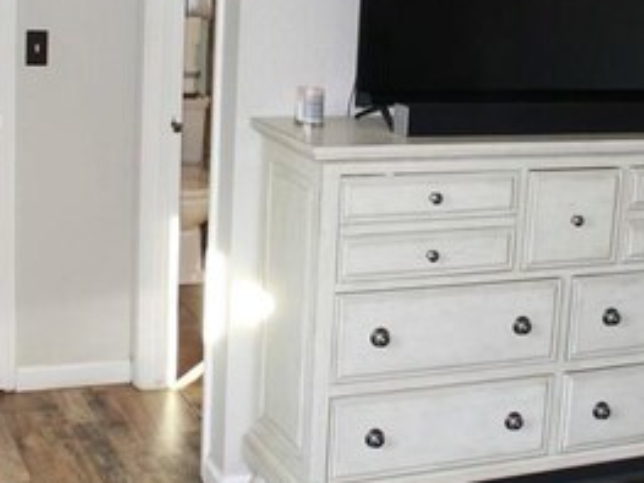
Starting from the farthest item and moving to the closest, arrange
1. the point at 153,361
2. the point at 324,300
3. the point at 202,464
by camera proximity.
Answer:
the point at 153,361 > the point at 202,464 > the point at 324,300

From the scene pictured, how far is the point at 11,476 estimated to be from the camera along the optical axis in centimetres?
374

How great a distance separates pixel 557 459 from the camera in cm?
350

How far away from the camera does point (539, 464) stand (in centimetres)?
347

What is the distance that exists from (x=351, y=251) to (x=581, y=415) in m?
0.86

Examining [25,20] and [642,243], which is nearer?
[642,243]

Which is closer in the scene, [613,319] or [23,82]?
[613,319]

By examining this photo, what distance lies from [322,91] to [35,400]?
169cm

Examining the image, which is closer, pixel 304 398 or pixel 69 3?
pixel 304 398

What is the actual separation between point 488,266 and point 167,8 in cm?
154

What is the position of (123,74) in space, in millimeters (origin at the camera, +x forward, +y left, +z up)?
(4269, 653, 550)

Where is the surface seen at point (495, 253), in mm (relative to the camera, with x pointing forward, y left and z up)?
(3281, -441, -30)

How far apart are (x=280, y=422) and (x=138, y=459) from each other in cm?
67

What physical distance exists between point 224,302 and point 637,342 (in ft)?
3.74

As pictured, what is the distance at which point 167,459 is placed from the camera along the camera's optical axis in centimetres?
390

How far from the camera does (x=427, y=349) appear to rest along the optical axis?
3274 mm

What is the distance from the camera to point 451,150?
10.3 feet

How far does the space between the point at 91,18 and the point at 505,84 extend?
57.4 inches

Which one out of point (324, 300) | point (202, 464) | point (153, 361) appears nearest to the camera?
point (324, 300)

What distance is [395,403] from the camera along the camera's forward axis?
3285 millimetres

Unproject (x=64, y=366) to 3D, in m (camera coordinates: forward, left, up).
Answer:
(4.45, 0.87, -0.42)

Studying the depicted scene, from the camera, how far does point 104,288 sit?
4.43 metres

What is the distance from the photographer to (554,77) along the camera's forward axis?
3560 mm
